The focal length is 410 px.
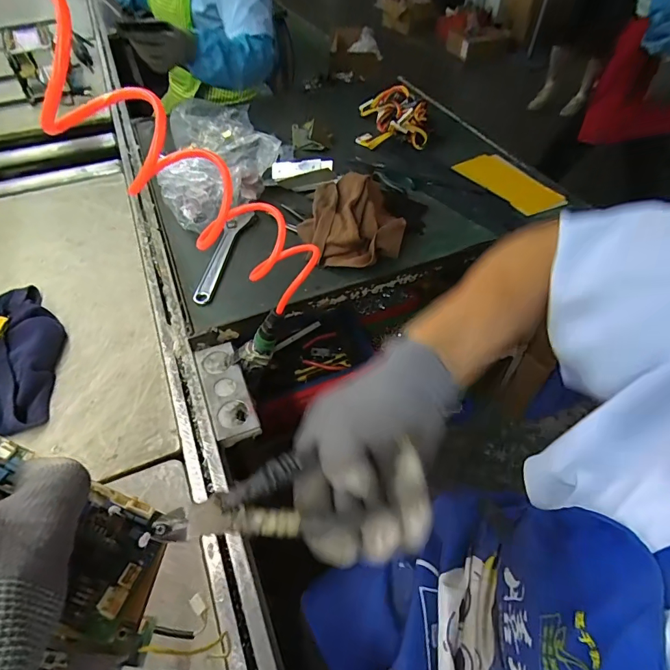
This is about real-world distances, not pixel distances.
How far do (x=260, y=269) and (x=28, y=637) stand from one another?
0.40m

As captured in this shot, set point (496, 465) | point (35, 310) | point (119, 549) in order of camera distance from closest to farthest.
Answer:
point (119, 549) → point (35, 310) → point (496, 465)

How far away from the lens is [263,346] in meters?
0.56

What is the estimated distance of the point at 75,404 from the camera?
54.9 cm

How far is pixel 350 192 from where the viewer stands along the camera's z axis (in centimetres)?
73.4

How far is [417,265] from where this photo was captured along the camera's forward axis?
70.5 centimetres

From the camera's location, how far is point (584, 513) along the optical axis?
0.26m

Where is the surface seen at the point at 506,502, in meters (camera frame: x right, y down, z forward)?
(0.212, 0.207, 0.511)

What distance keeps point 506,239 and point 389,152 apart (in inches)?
26.39

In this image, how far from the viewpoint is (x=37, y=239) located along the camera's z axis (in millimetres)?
770

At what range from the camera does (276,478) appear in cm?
24.4

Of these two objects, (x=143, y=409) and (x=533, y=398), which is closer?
(x=143, y=409)

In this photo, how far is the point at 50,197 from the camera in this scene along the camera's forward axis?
875 millimetres

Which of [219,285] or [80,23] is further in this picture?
[80,23]

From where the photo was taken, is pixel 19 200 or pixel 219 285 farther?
pixel 19 200

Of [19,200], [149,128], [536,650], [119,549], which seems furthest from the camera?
[149,128]

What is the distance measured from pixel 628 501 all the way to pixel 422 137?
3.064 ft

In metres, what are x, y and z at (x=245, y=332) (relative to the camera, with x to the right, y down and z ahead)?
(-0.138, -0.004, 0.641)

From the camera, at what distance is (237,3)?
108.1 cm

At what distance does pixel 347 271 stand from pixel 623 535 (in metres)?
0.53

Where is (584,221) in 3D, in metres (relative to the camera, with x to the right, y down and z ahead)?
(0.209, -0.095, 0.346)

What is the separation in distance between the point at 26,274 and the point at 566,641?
2.828ft

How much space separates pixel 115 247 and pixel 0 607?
0.73 metres
